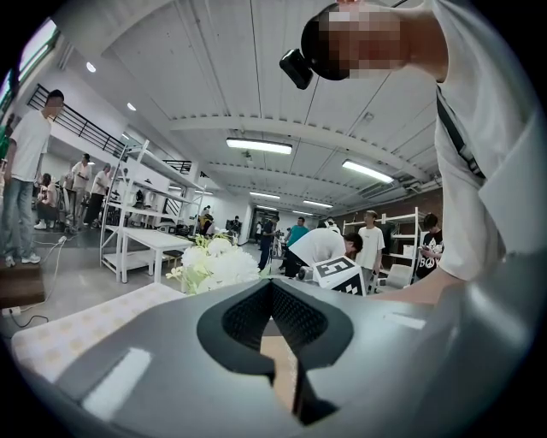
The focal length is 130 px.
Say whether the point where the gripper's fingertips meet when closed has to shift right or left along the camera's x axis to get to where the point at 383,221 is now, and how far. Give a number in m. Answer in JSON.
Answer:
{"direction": "right", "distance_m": 2.957}

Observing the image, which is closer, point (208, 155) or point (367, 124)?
point (367, 124)

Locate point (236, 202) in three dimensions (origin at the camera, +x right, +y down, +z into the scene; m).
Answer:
(-1.380, -0.627, 4.881)

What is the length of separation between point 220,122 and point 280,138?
45.95 inches

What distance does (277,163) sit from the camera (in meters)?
3.383

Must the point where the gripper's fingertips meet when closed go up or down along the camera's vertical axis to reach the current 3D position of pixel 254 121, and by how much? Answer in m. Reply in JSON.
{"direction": "up", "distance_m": 1.673}

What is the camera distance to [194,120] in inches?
73.74

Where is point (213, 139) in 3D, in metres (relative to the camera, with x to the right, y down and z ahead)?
(-1.366, -1.854, 2.580)

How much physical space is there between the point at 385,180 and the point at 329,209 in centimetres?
278.5

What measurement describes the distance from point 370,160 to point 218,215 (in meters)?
5.161

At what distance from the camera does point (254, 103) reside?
1.558 meters

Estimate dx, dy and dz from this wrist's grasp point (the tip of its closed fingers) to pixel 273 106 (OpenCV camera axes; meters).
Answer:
(0.010, -1.746, 1.479)

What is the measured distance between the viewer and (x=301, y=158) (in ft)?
9.611

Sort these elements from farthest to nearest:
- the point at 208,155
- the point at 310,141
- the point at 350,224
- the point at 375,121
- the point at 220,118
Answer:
the point at 350,224, the point at 208,155, the point at 310,141, the point at 220,118, the point at 375,121

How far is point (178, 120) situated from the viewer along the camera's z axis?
187.7cm

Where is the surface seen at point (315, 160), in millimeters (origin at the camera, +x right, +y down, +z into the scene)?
(1058, -1402, 2871)

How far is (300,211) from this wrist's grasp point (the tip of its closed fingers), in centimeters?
494.6

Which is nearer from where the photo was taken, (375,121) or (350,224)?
(375,121)

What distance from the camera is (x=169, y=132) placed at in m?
1.994

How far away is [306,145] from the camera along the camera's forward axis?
2414mm

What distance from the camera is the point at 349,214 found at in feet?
15.238

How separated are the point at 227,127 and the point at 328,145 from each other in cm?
192.0

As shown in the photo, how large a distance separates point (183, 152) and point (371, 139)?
420.5 cm

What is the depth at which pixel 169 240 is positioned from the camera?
1403mm

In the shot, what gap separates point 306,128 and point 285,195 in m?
3.074

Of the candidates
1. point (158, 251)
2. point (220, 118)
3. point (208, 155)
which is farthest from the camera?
point (208, 155)
